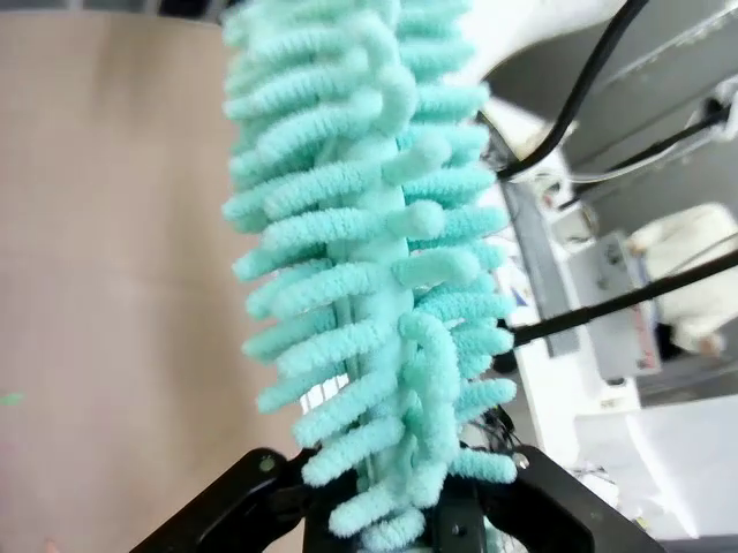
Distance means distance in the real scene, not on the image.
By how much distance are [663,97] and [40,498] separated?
3.29 m

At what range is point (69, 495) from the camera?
0.935 feet

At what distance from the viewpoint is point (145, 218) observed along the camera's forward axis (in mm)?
421

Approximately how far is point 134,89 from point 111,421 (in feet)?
1.35

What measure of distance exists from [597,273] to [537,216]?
8.21 inches

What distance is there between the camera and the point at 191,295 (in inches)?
17.15

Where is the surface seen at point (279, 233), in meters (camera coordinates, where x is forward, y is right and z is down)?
(0.086, -0.021, -0.014)

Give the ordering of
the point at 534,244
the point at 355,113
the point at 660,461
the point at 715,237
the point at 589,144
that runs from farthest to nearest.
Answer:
the point at 589,144 → the point at 715,237 → the point at 534,244 → the point at 660,461 → the point at 355,113

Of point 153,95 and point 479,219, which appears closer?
point 479,219

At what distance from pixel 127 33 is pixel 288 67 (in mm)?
581

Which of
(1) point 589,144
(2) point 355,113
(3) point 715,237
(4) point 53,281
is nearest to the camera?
(2) point 355,113

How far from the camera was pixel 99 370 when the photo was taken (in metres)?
0.35

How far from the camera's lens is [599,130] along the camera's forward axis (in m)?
2.49

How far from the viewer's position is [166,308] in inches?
16.23

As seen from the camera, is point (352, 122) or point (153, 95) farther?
point (153, 95)

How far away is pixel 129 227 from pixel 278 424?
0.28 metres

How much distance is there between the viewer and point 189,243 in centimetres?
45.0

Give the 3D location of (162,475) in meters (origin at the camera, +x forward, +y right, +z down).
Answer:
(0.355, -0.217, 0.178)

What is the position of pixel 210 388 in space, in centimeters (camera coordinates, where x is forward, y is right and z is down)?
(42.1, -18.1, 9.8)

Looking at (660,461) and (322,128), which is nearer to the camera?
(322,128)

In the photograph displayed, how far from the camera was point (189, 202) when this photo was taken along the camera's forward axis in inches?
18.22

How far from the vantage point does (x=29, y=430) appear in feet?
0.92

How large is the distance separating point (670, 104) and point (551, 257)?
2.27 meters
